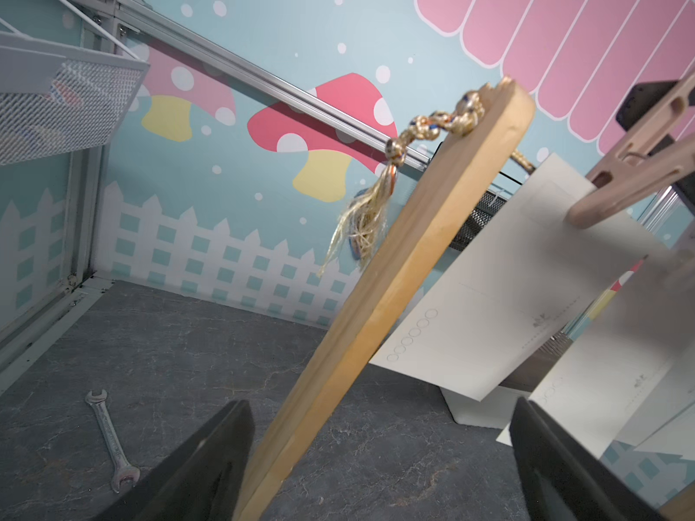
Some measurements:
The spot at pixel (x=564, y=130) is how far from the camera? Round it.
~61 centimetres

The spot at pixel (x=57, y=34) is how far from the camera? Round it.
~40 centimetres

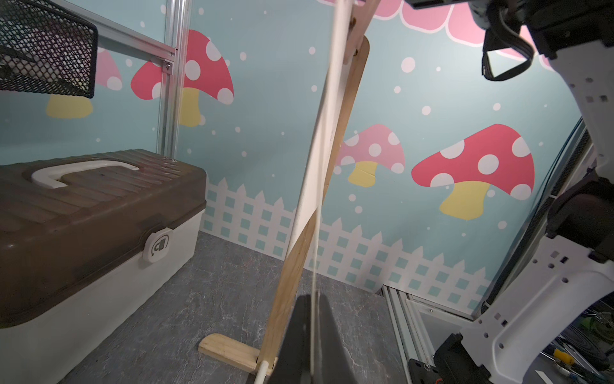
The spot at pixel (x=229, y=212) is how far from the camera? Round it.
~67 centimetres

The spot at pixel (x=470, y=349) is how far from the camera? Round it.
~32 centimetres

